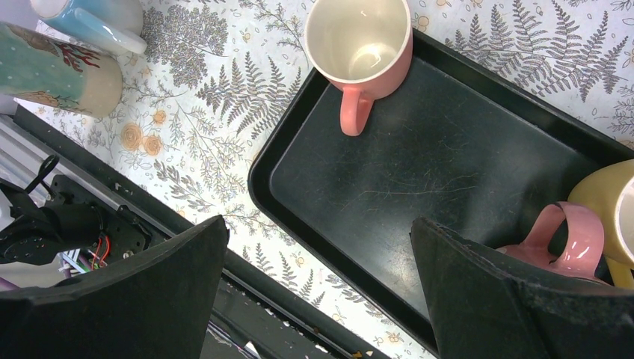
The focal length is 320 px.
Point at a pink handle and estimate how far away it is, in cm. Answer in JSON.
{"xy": [355, 102], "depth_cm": 25.6}
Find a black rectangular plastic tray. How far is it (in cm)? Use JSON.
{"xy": [467, 153], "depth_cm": 31.3}
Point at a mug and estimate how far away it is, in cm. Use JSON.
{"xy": [359, 39], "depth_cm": 31.8}
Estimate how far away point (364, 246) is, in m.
0.346
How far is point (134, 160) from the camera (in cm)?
44.7
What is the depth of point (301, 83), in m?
0.368
